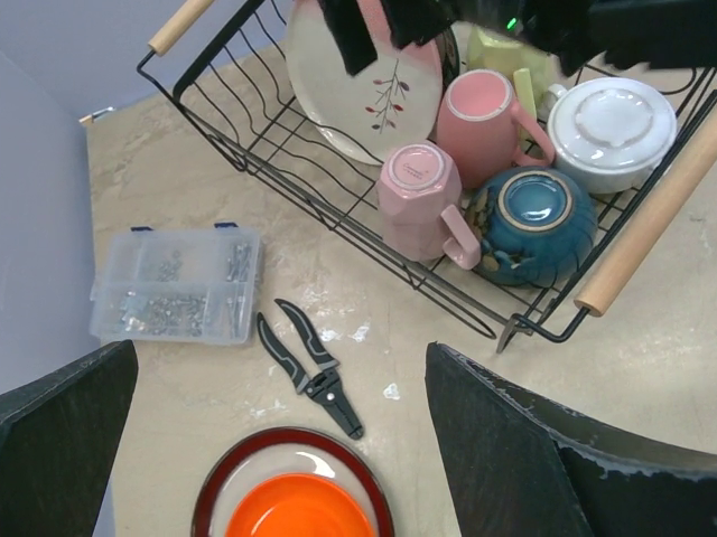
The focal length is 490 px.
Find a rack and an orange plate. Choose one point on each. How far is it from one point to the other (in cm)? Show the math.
Rack: pixel (232, 94), depth ≈ 69.0 cm
Orange plate: pixel (295, 506), depth ≈ 47.0 cm
Offset in the image plane ≈ 49.2 cm
Depth offset = 69.0 − 47.0 = 22.0 cm
Total distance = √(offset in the image plane² + depth offset²) = √(49.2² + 22.0²) = 53.9 cm
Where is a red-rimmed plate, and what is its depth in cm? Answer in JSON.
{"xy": [285, 450], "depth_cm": 49.6}
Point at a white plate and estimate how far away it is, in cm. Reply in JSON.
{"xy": [371, 109], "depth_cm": 54.5}
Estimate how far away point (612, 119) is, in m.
0.443
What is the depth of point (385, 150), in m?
0.563
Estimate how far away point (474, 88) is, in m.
0.443
